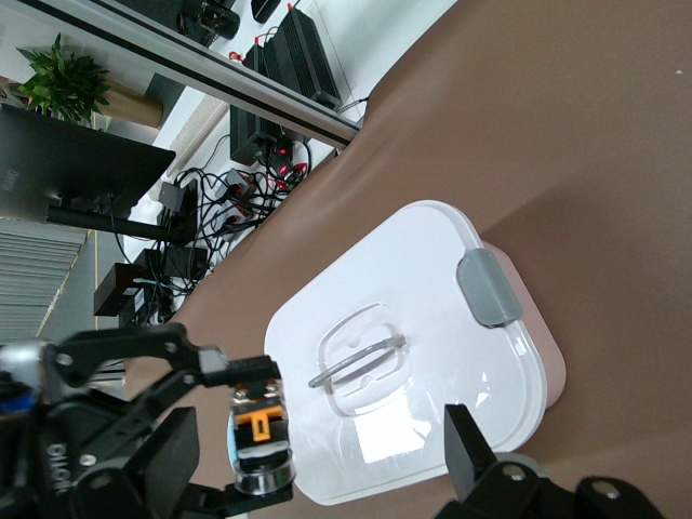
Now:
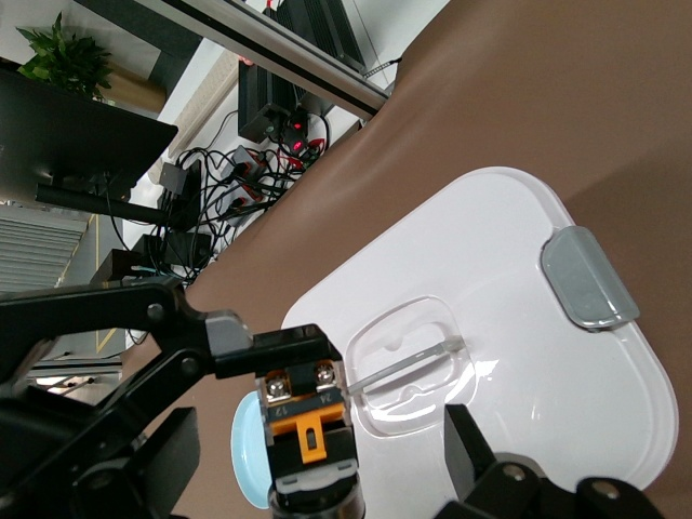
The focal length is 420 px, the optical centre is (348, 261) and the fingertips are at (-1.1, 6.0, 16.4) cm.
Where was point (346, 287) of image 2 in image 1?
[317, 296]
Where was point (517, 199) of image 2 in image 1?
[441, 226]
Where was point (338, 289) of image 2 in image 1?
[311, 298]
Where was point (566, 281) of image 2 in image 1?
[473, 291]
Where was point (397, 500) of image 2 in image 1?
[357, 465]
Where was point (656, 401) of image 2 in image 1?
[530, 379]
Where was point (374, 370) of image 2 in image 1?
[339, 363]
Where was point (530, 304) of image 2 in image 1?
[450, 308]
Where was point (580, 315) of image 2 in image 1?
[482, 316]
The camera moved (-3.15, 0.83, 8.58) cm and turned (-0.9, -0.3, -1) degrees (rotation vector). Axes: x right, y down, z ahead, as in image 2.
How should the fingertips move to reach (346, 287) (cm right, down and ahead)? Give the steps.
Same point in image 1: (317, 296)
Lens distortion: small
Without the rotation = (317, 296) rotated by (0.9, 0.3, 1) degrees = (319, 289)
Shift in x = 319 − 346 = -27 px
Pixels from centre = 319 − 348 = -29 px
Depth = (focal length × move right − pixels from centre × move ahead) / shift = (420 × (-3.15) − (-29) × 8.58) / (-27) = (-1323 − (-248.82)) / (-27) = -1074.18 / (-27) = 39.8 cm
Right of the camera = (x − centre x) × depth / focal length = (346 − 348) × 39.8 / 420 = -0.2 cm
Down from the camera = (y − centre y) × depth / focal length = (287 − 261) × 39.8 / 420 = 2.5 cm
From the fingertips = (right, down, depth) − fingertips = (-0.2, 2.5, 39.8) − (-1.1, 6.0, 16.4) = (0.9, -3.5, 23.4) cm
Between the fingers? no
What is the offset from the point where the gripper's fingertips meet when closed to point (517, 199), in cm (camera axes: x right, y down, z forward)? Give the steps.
Same point in image 1: (441, 226)
Lens distortion: small
Without the rotation = (441, 226) rotated by (0.9, 0.3, 1) degrees = (444, 221)
Shift in x = 444 − 517 = -73 px
Pixels from centre = 444 − 348 = 96 px
Depth = (focal length × move right − pixels from centre × move ahead) / shift = (420 × (-3.15) − 96 × 8.58) / (-73) = (-1323 − 823.68) / (-73) = -2146.68 / (-73) = 29.4 cm
Right of the camera = (x − centre x) × depth / focal length = (517 − 348) × 29.4 / 420 = 11.8 cm
Down from the camera = (y − centre y) × depth / focal length = (199 − 261) × 29.4 / 420 = -4.3 cm
From the fingertips = (right, down, depth) − fingertips = (11.8, -4.3, 29.4) − (-1.1, 6.0, 16.4) = (12.9, -10.3, 13.0) cm
Between the fingers? no
